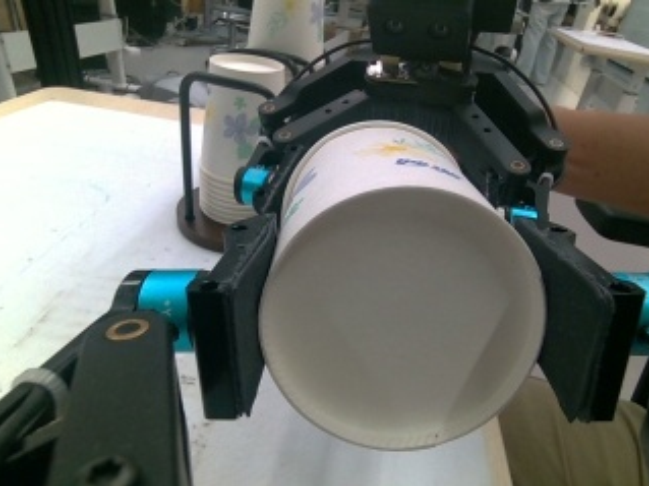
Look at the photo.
Prompt: Estimate the real-world distance between point <100, 338> and point <129, 308>. Answer in inches. Number only.
Response: 0.6

Prompt: Depth reading at point <521, 173>, in inches? Number only.
Response: 6.1

Prompt: Camera-to-point <35, 279> range, in inches? Number only.
Response: 11.9

Prompt: More than 5.5 inches between the camera and point <241, 98>? Reply YES or NO.
Response: YES

Prompt: In this photo, does point <100, 338> lie less than 1 inch from the point the shot was taken from? Reply YES or NO.
Response: NO

Prompt: Looking at this photo, is point <129, 308> farther from the camera than point <96, 222>? Reply YES or NO.
Response: NO

